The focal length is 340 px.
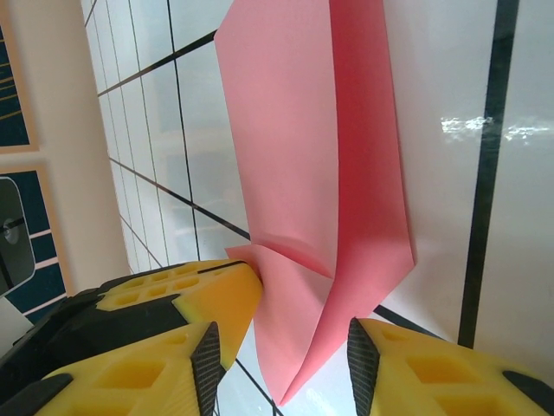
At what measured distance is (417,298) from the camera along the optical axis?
9.6cm

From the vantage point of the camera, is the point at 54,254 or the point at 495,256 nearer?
the point at 495,256

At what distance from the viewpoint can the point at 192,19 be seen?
7.30 inches

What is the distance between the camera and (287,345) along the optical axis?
0.464ft

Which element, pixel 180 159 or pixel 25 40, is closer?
pixel 180 159

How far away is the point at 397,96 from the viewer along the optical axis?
89mm

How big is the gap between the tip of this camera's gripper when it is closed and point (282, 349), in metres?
0.060

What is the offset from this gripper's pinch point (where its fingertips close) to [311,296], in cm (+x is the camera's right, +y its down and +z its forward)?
(1.0, -0.4, 2.7)

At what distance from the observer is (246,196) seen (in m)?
0.164

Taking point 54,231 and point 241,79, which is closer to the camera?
point 241,79

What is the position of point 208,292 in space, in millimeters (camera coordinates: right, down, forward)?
(-26, 31, 131)

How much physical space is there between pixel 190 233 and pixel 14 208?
13.4 cm

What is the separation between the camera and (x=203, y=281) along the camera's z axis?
13.7 centimetres

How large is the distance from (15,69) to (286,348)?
61.7 cm

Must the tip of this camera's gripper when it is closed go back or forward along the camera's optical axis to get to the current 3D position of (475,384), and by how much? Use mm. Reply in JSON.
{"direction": "back", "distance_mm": 34}

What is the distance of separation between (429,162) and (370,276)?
0.038 metres

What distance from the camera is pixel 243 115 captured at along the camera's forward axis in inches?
5.95

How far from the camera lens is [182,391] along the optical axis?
6.3 cm

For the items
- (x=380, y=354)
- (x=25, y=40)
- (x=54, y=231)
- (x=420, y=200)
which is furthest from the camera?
(x=54, y=231)

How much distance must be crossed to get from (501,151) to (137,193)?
0.415m

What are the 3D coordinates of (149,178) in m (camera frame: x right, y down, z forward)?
(-0.131, -0.034, 0.351)

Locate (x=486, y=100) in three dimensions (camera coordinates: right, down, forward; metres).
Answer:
(0.044, -0.023, 0.071)

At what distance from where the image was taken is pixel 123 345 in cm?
11.9

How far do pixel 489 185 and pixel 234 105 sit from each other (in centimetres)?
11.5

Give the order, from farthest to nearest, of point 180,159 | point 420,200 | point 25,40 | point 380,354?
point 25,40 → point 180,159 → point 420,200 → point 380,354

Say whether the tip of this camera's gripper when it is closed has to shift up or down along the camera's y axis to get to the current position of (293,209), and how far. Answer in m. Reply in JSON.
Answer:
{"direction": "up", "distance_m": 0.035}

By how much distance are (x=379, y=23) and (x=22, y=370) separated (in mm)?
148
